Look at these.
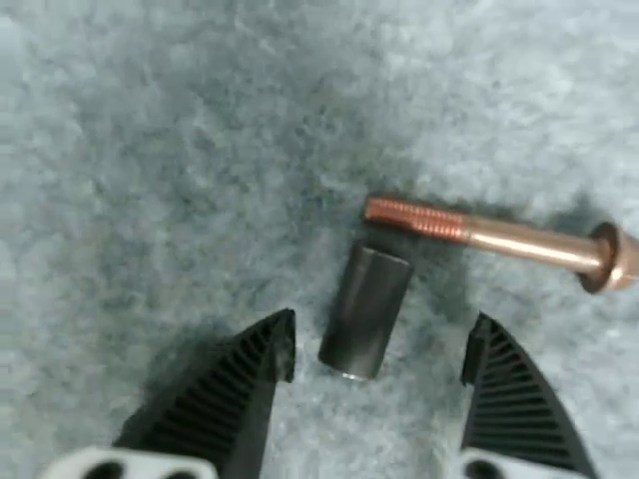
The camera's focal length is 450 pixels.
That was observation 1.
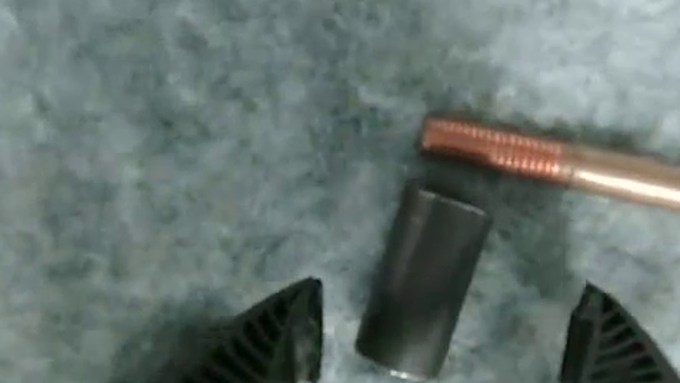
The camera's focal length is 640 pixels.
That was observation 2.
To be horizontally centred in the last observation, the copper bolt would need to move left.
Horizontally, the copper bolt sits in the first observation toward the right.
